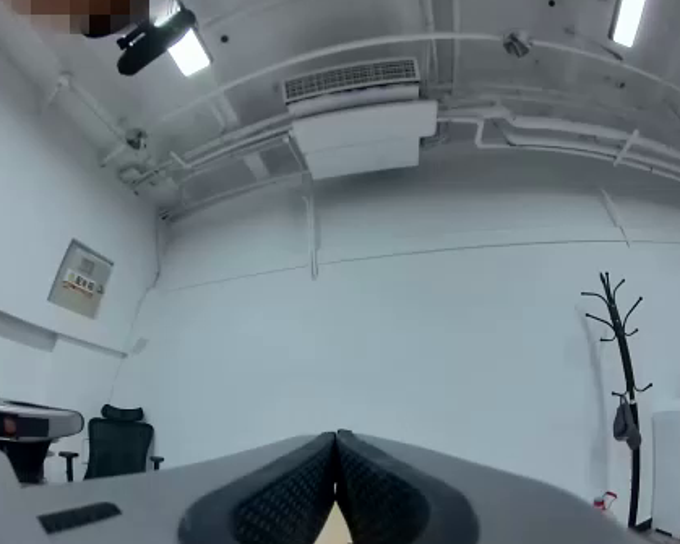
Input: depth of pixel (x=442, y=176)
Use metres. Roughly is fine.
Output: It's roughly 1.97 m from the lens.
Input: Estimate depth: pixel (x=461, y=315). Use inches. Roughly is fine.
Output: About 54 in.
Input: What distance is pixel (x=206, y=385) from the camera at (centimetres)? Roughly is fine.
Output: About 150 cm from the camera.
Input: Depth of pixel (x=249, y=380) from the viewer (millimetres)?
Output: The camera is 1455 mm from pixel (x=249, y=380).
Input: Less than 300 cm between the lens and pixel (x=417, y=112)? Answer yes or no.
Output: yes
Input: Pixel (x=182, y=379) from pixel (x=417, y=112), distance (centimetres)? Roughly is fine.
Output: I'd say 251 cm.
